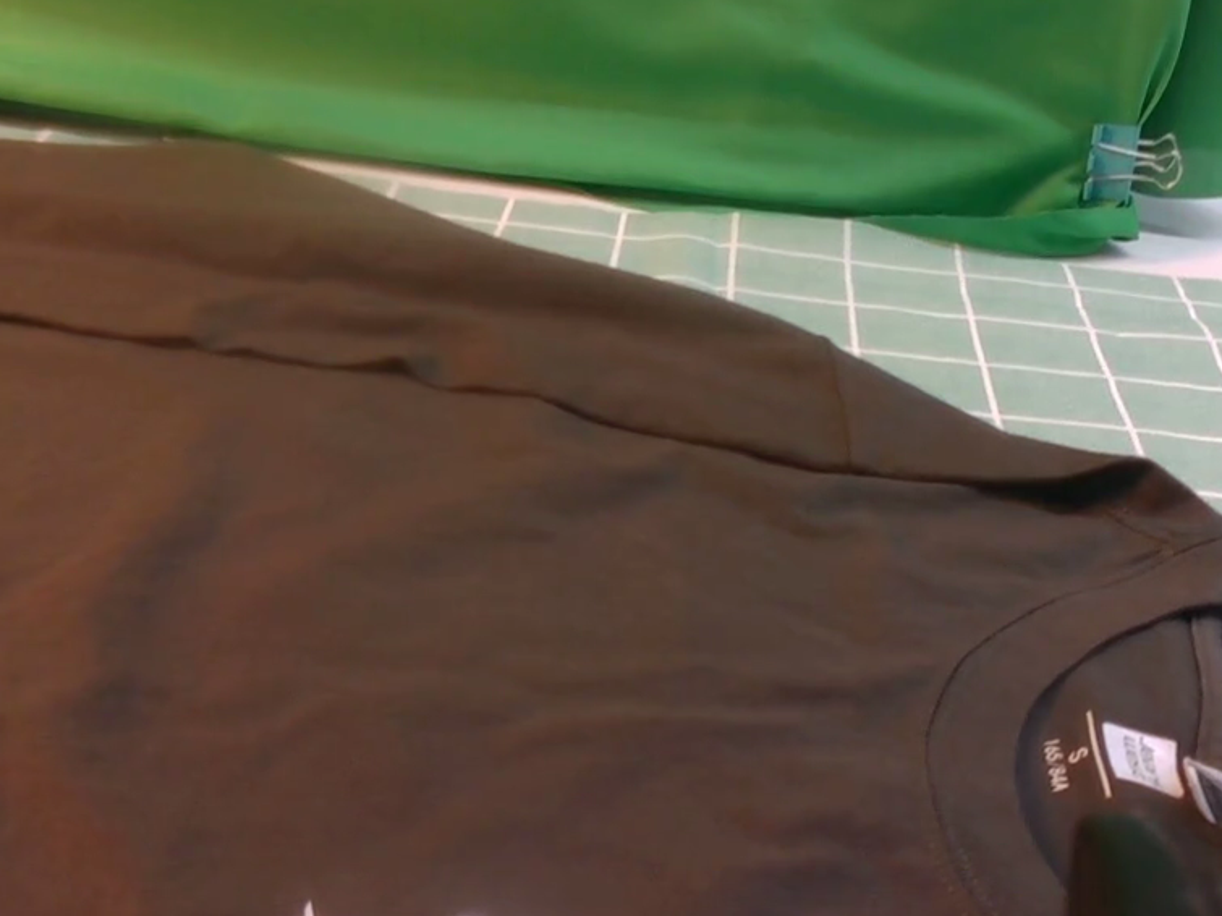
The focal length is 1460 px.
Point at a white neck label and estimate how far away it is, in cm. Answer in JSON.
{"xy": [1138, 759], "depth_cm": 37.0}
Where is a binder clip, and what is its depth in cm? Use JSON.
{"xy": [1132, 164], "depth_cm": 63.3}
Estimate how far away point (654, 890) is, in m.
0.319
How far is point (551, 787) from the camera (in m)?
0.341
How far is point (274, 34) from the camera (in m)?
0.607
